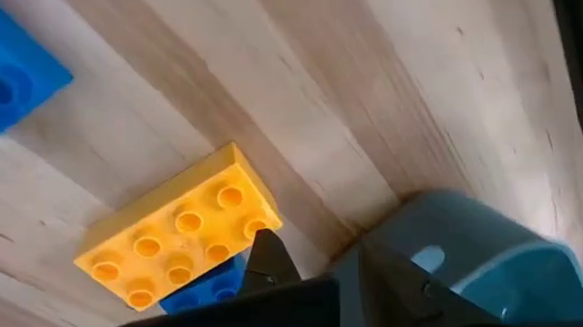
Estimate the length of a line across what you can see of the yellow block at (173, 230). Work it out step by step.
Real size ≈ 3.5 cm
Endpoints: (150, 192), (201, 275)
Size in pixels = √((201 - 150)² + (275 - 192)²) = 97 px
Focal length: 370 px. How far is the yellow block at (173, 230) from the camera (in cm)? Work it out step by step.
Depth = focal length × real size / size in pixels = 370 × 3.5 / 97 = 13.4 cm
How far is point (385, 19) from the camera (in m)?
0.132
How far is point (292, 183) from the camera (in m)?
0.151
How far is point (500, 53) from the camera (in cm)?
15.2
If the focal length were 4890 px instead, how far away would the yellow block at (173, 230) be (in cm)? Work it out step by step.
Depth = focal length × real size / size in pixels = 4890 × 3.5 / 97 = 176.4 cm
